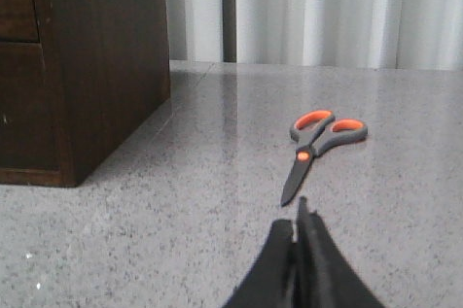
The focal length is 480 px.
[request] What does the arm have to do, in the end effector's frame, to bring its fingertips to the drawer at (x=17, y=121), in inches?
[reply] 8.1 left, 2.1 down, 9.3 forward
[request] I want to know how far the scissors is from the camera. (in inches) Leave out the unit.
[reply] 19.3
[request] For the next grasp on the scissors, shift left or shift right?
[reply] right
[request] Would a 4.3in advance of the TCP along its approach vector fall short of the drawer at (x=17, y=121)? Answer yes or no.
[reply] Yes
